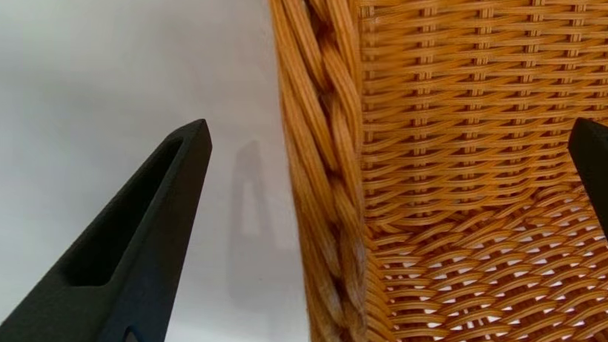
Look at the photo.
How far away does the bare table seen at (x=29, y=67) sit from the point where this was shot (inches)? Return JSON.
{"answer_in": 5.5}

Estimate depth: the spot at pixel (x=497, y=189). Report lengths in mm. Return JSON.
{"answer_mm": 203}

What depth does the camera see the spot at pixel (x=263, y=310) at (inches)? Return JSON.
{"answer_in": 7.8}

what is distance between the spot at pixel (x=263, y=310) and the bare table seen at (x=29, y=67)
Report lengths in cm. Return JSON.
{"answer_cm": 11.9}

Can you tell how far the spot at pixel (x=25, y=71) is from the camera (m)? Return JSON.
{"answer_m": 0.141}

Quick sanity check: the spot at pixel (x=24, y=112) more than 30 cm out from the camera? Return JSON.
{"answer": false}

